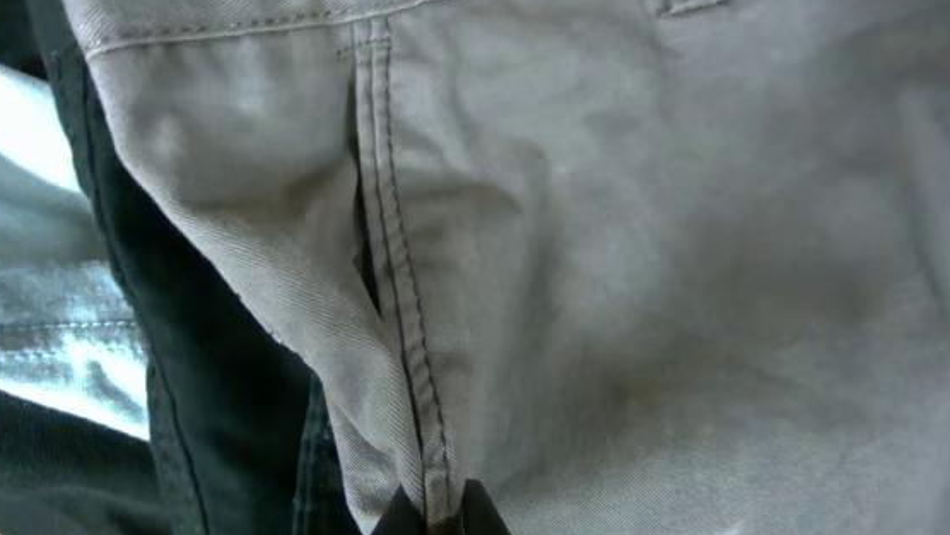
How far are the tips of the gripper jaws from the grey cloth at <668, 175>?
8.5 cm.
